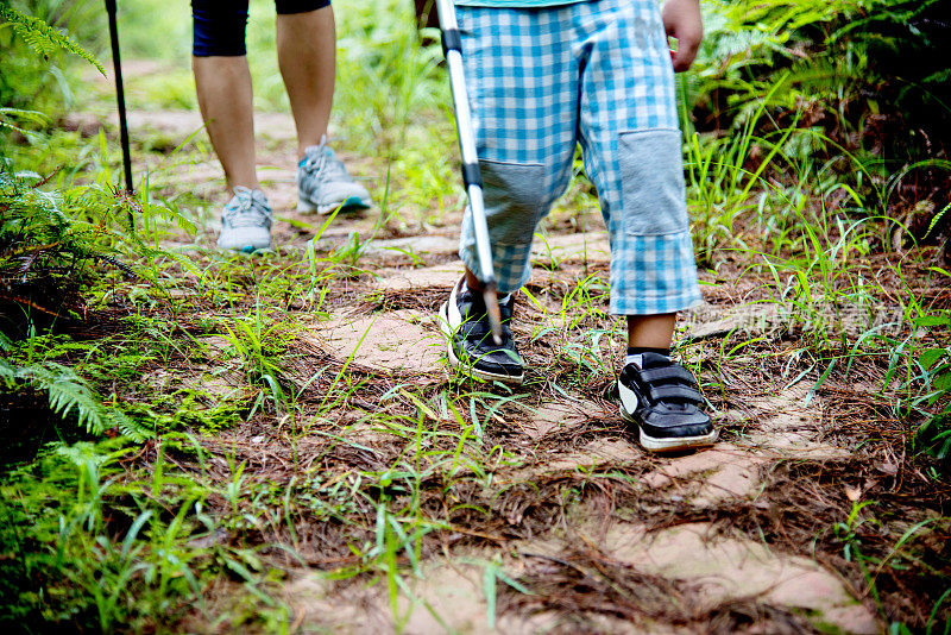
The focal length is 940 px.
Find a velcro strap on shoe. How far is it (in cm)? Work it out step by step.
Pixel: (668, 375)
Endpoints: (641, 373), (696, 379)
Size in pixels = √((696 - 641)² + (379 - 373)²) = 55 px
True size ≈ 7.0 cm
Depth = focal length × true size / size in pixels = 940 × 7.0 / 55 = 119.6 cm
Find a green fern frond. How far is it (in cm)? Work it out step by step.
Pixel: (73, 398)
Endpoints: (0, 359), (146, 438)
Size in pixels = √((146 - 0)² + (438 - 359)²) = 166 px
True size ≈ 19.0 cm
Depth = focal length × true size / size in pixels = 940 × 19.0 / 166 = 107.6 cm
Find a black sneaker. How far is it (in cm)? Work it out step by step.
Pixel: (479, 338)
Endpoints: (449, 294), (510, 383)
Size in pixels = √((510 - 449)² + (383 - 294)²) = 108 px
True size ≈ 15.3 cm
Depth = focal length × true size / size in pixels = 940 × 15.3 / 108 = 133.2 cm
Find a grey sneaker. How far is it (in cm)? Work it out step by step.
Pixel: (327, 183)
Endpoints: (302, 159), (364, 208)
Size in pixels = √((364 - 302)² + (208 - 159)²) = 79 px
True size ≈ 16.1 cm
Depth = focal length × true size / size in pixels = 940 × 16.1 / 79 = 191.6 cm
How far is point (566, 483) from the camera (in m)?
1.092
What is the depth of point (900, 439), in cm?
117.8
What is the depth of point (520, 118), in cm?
118.4
